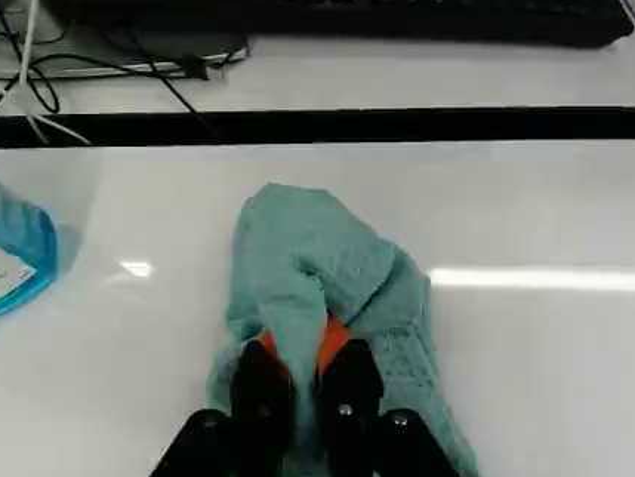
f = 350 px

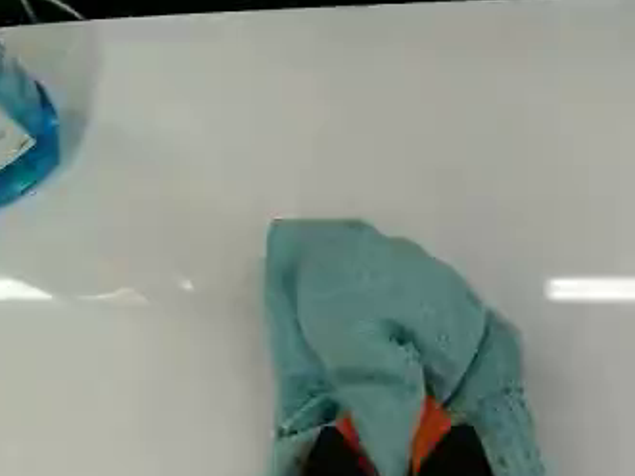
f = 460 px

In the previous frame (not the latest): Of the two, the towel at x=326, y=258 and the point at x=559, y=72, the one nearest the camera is the towel at x=326, y=258.
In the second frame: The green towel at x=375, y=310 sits 145 mm from the camera.
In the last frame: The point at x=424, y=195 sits 250 mm from the camera.
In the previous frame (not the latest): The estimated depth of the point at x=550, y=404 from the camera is 200 mm.
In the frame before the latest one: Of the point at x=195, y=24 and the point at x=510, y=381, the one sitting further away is the point at x=195, y=24.
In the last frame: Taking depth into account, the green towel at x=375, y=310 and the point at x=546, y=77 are 205 mm apart.
